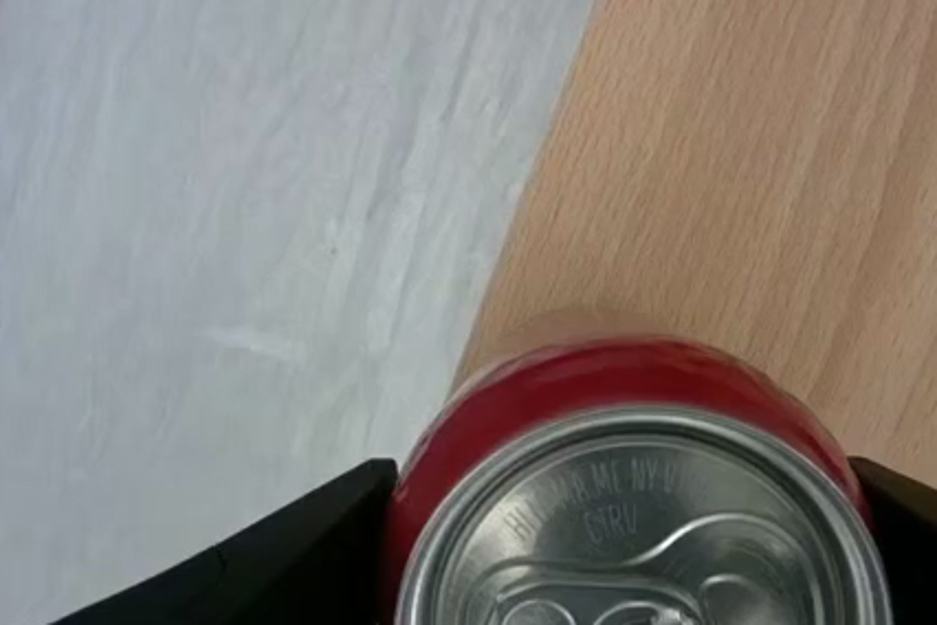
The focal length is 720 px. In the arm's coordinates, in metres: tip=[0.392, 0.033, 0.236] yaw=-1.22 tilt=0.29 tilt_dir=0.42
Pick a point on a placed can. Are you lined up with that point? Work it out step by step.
Placed can: at (632, 553)
Where the gripper would land: (604, 487)
Error right in the picture ≈ 0.001 m
Error up in the picture ≈ 0.000 m
Picture right, in the arm's axes = (cos(yaw), sin(yaw)) = (cos(-1.22), sin(-1.22)) = (0.344, -0.939)
Picture up, in the arm's axes = (-sin(yaw), cos(yaw)) = (0.939, 0.344)
Move = error right × picture right + error up × picture up = 0.001 × (0.344, -0.939) + 0.000 × (0.939, 0.344) = (0.000, -0.001) m
Target = tip + move = (0.392, 0.033) + (0.000, -0.001) = (0.392, 0.032) m
Length of the move = √(0.000² + (-0.001)²) = 0.001 m
Lined up (within 0.02 m)? 0.001 < 0.02, so yes
